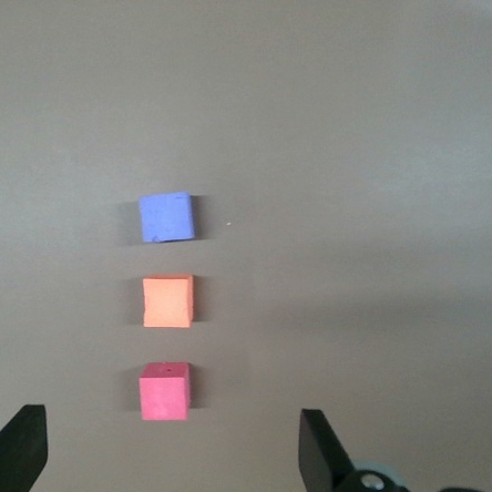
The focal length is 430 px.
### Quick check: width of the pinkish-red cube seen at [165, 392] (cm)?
approx. 6.6 cm

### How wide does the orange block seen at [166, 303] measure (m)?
approx. 0.063 m

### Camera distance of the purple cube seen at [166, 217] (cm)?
approx. 53.9 cm

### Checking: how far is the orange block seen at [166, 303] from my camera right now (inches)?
approx. 21.6 in

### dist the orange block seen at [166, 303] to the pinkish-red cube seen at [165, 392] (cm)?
approx. 12.1 cm

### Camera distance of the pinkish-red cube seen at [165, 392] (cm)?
approx. 56.6 cm

